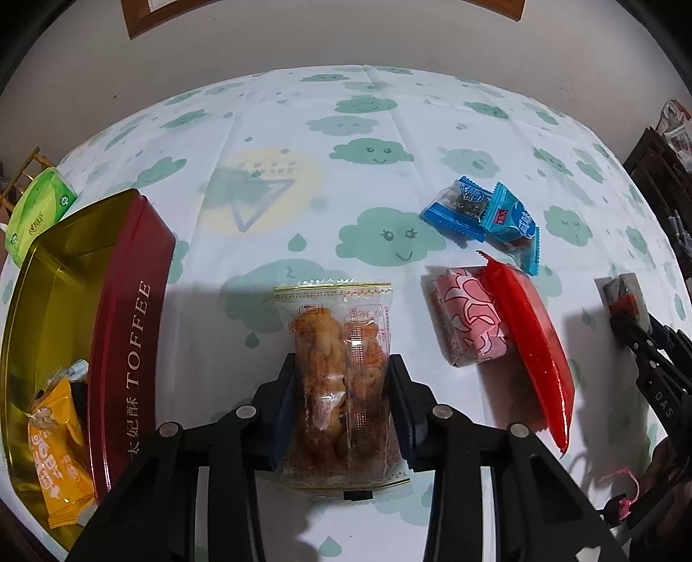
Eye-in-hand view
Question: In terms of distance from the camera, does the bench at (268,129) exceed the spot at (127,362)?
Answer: Yes.

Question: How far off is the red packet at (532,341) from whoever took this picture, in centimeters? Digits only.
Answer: 9.5

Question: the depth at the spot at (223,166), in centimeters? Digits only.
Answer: 19.2

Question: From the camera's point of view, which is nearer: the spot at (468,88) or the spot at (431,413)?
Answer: spot at (431,413)

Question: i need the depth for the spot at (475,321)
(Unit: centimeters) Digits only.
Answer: 11.2

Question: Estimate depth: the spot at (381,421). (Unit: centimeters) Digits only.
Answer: 9.4

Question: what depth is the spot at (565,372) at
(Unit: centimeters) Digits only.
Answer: 8.9

